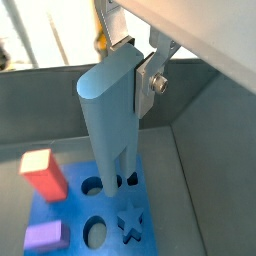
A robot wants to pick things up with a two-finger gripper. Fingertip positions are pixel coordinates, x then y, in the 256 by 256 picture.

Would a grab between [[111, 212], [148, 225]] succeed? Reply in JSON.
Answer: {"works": true}

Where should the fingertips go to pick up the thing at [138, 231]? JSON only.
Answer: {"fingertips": [[111, 218], [146, 228]]}

